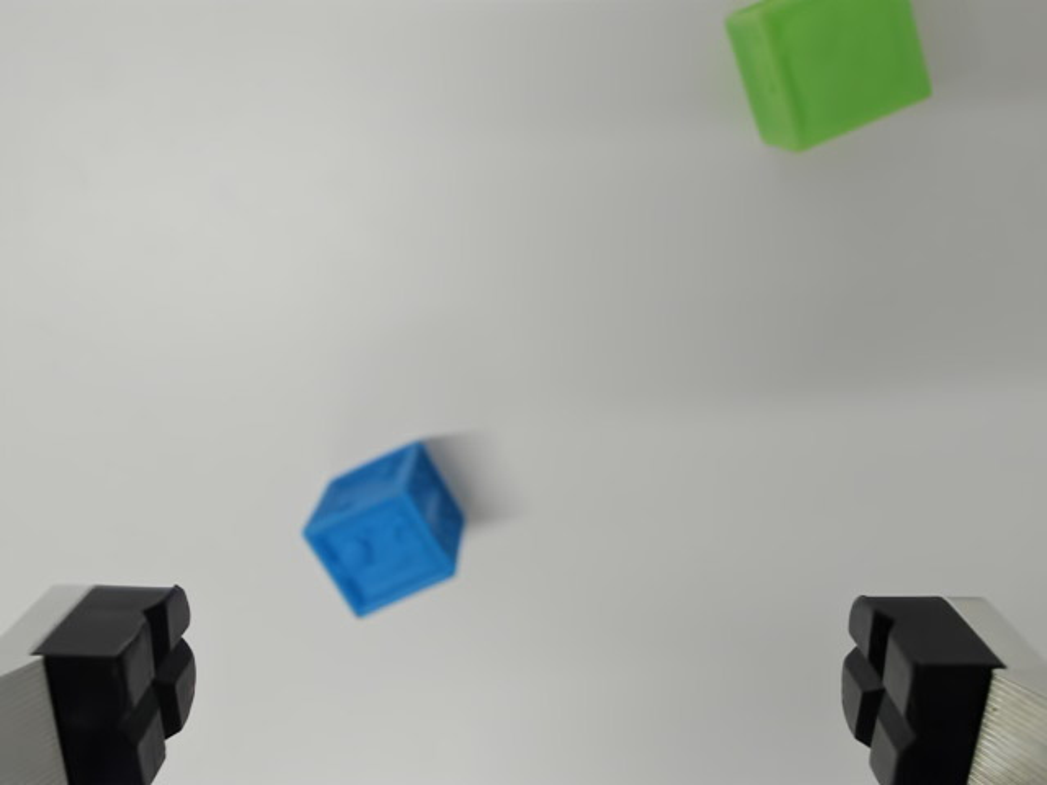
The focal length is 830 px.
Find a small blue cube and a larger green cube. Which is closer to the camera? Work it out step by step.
Small blue cube: at (385, 527), depth ≈ 38.5 cm
Larger green cube: at (828, 66), depth ≈ 30.9 cm
Compare the depths: 30.9 < 38.5
Closer to the camera: larger green cube
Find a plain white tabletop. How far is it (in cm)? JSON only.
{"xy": [622, 327], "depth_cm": 40.0}
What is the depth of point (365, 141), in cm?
37.1
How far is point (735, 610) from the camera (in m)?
0.457
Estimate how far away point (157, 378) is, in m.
0.414
